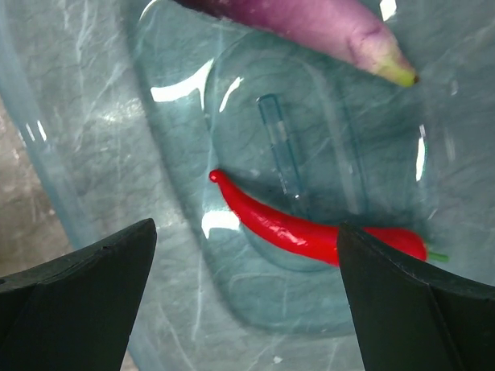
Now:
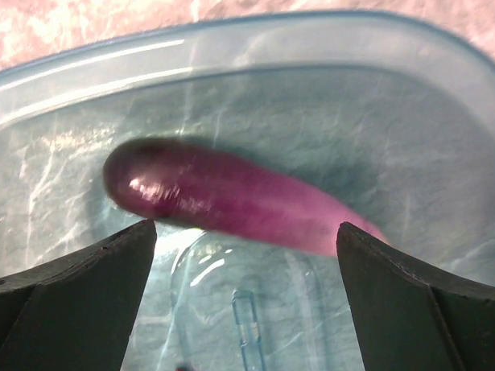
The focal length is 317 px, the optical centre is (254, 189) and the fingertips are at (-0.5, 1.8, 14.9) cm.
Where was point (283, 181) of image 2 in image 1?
out of view
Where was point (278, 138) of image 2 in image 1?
out of view
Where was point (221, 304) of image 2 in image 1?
[251, 120]
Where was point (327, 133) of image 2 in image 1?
out of view
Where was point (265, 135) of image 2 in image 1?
out of view
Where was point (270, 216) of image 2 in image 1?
out of view
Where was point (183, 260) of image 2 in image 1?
[211, 81]
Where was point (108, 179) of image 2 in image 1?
out of view
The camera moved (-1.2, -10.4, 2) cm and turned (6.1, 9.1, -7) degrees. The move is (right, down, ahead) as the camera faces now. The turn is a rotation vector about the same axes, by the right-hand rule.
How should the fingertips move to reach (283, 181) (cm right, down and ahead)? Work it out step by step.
Same point in image 1: out of view, so can't triangulate
Depth by eye ≈ 16.6 cm
Right of the camera = (x − centre x) × depth ÷ focal length = (283 − 254) × 16.6 ÷ 317 = 1.5 cm
Down from the camera = (y − centre y) × depth ÷ focal length = (181 − 189) × 16.6 ÷ 317 = -0.4 cm
From the fingertips = (right, down, depth) − fingertips = (1.5, -0.4, 16.6) − (-0.5, 1.8, 14.9) = (2.0, -2.2, 1.7) cm
If I closed now, would that point be between the fingertips? no
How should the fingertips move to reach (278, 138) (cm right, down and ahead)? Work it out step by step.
Same point in image 1: out of view, so can't triangulate
Depth by eye ≈ 18.5 cm
Right of the camera = (x − centre x) × depth ÷ focal length = (278 − 254) × 18.5 ÷ 317 = 1.4 cm
Down from the camera = (y − centre y) × depth ÷ focal length = (138 − 189) × 18.5 ÷ 317 = -3.0 cm
From the fingertips = (right, down, depth) − fingertips = (1.4, -3.0, 18.5) − (-0.5, 1.8, 14.9) = (1.9, -4.8, 3.6) cm
If I closed now, would that point be between the fingertips? no
